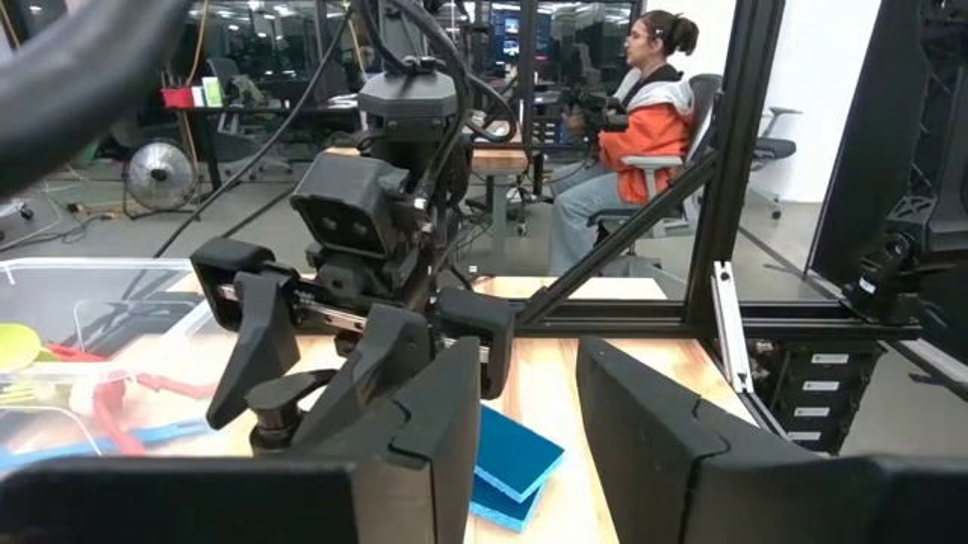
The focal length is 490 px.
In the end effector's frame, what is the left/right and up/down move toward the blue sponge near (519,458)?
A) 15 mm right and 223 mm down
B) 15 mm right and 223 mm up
A)
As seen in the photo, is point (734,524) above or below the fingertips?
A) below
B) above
A)
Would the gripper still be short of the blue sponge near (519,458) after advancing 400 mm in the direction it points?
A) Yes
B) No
B)
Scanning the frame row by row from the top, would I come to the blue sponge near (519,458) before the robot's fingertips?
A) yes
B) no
B)
